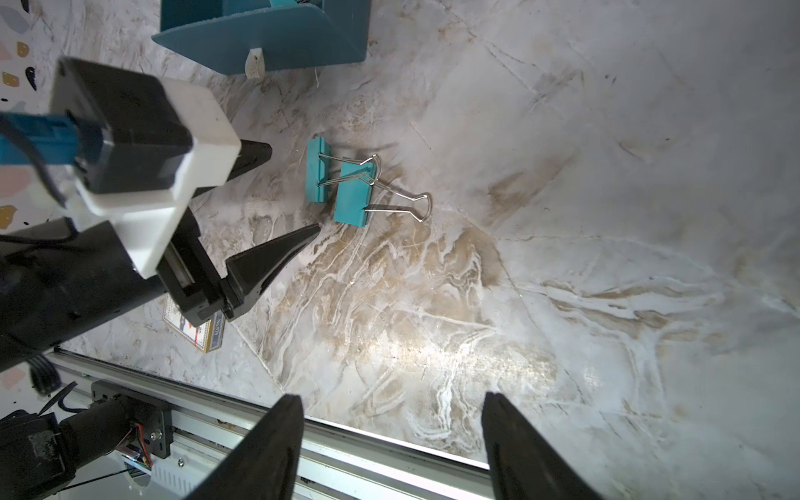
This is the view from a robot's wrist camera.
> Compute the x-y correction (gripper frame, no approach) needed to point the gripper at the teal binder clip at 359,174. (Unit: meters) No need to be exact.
Shift 0.03 meters left and 0.04 meters up.
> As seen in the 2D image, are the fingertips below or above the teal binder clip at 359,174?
The fingertips appear below the teal binder clip at 359,174 in the 2D image.
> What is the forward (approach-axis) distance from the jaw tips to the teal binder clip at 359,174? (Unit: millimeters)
170 millimeters forward.
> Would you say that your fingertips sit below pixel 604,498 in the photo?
No.
